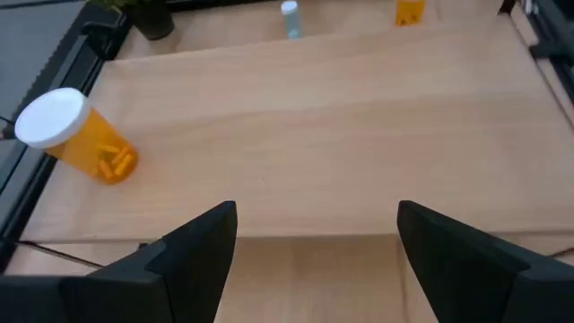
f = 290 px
Query: Is it a move to the right to line the TCP up with the pale translucent cap at x=52, y=117?
Result: nope
Query: Still short of the pale translucent cap at x=52, y=117 after the jaws advance 0.2 meters straight ahead?
Result: nope
Query: To point my fingers straight at the pale translucent cap at x=52, y=117, up or down in my image?
Result: up
